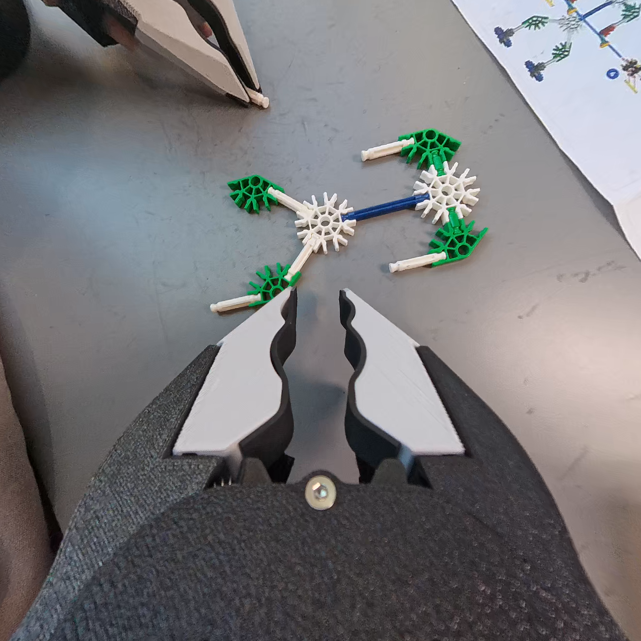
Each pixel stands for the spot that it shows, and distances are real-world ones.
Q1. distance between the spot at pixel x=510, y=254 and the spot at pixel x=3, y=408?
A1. 31.9 cm.

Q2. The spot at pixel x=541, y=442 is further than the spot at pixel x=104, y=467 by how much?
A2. 8.9 cm.

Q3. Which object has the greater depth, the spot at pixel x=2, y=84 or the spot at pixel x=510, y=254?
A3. The spot at pixel x=2, y=84.

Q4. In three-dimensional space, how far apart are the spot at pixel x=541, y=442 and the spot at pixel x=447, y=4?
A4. 28.4 cm.

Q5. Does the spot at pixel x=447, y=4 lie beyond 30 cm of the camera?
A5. No.

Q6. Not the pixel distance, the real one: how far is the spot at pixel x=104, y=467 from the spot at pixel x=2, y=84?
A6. 32.4 cm.

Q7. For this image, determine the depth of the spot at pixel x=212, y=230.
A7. 18.1 cm.

